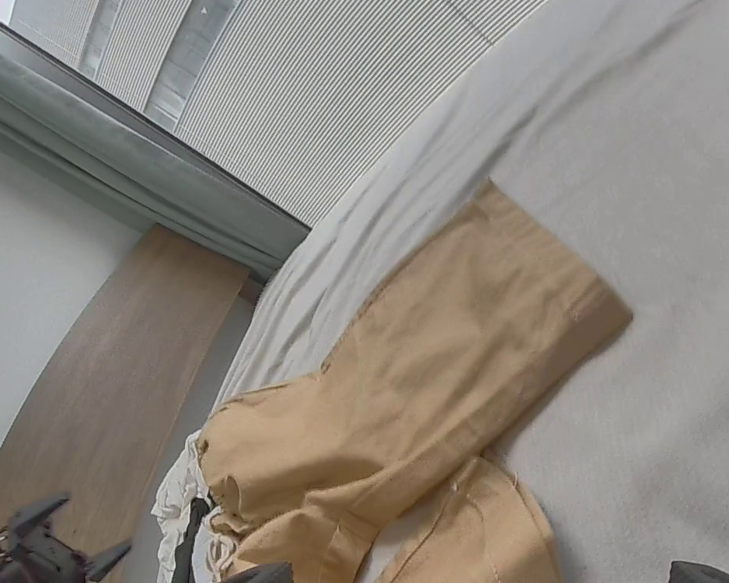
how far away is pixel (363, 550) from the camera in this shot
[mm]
Around 217 millimeters.
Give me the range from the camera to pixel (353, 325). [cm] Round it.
That's 44 centimeters.
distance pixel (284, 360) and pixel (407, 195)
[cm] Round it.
approx 32 centimeters
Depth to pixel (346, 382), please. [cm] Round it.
It's 38 centimeters away.
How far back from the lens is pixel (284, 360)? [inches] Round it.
Pixel (284, 360) sits about 26 inches away.
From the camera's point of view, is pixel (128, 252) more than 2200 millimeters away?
no
